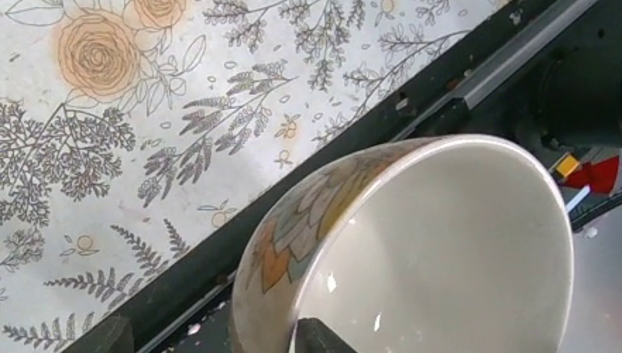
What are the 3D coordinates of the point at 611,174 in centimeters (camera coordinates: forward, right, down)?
(49.2, 22.3, 0.1)

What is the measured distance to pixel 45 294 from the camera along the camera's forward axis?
0.278 m

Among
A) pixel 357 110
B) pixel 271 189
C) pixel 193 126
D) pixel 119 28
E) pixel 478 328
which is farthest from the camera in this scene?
pixel 357 110

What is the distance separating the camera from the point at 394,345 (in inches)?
8.35

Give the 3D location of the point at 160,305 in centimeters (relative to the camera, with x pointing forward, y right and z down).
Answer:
(31.2, -8.0, 6.9)

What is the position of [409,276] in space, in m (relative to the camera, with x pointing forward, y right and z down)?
(0.211, 0.033, 0.034)

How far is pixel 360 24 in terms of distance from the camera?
1.195ft

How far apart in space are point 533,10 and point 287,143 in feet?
0.679

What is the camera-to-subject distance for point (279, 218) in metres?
0.170

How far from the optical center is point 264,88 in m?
0.334

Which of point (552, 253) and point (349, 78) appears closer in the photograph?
point (552, 253)

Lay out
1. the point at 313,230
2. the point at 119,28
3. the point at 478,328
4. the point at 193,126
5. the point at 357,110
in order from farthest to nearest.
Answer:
the point at 357,110
the point at 193,126
the point at 119,28
the point at 478,328
the point at 313,230

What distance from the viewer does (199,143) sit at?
0.316 m

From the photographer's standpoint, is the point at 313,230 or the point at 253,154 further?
the point at 253,154

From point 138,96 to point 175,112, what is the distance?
0.067ft

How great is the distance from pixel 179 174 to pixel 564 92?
9.93 inches

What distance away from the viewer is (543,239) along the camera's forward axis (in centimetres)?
19.3

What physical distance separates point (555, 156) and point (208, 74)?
0.857 ft

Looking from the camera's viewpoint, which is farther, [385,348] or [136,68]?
[136,68]

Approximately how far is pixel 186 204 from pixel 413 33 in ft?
0.571

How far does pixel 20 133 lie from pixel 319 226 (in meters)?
0.185

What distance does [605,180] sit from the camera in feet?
1.606

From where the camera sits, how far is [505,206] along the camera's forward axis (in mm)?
192
